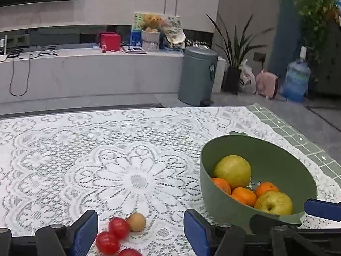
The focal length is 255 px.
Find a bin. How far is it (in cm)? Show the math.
Location: (198, 75)
Edges: (180, 74), (214, 79)
Size in the image = sqrt((214 - 180)^2 + (79 - 74)^2) = 34 px
Actual size ≈ 24.7 cm
Depth = focal length * actual size / size in the image = 255 * 24.7 / 34 = 185.2 cm
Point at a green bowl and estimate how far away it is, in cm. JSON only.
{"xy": [211, 200], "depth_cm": 33.8}
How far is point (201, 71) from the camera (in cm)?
166.6
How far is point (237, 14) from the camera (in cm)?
194.8
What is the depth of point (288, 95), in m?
2.26
